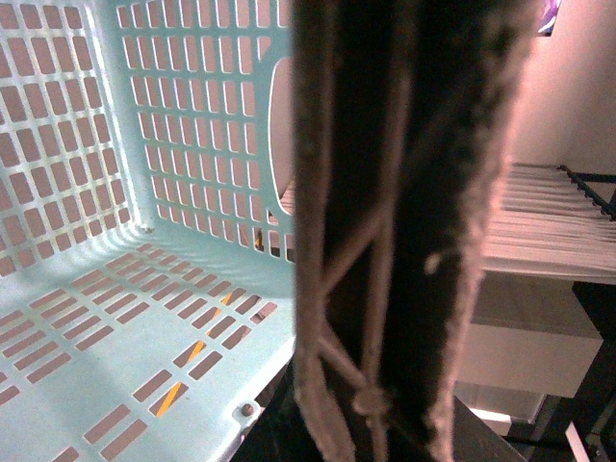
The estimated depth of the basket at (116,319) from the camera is 0.273 m.
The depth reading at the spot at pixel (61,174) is 0.296 m.
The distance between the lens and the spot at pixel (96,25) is 0.285 m.
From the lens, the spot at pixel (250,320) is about 0.270 m away.
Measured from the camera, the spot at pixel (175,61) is 0.281 m away.
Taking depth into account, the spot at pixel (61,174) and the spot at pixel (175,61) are 0.125 m apart.
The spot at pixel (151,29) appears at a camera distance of 0.279 m.
